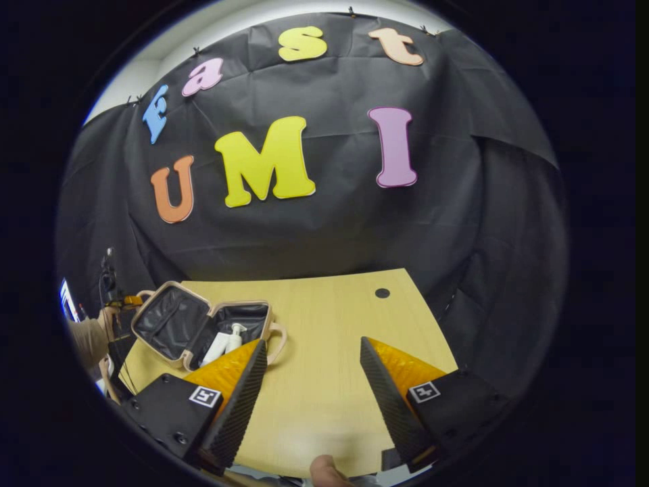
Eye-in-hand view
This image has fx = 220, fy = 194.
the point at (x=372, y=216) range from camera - 0.77 m
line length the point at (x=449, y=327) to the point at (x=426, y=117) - 1.17 m
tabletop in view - 1
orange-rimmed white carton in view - 0
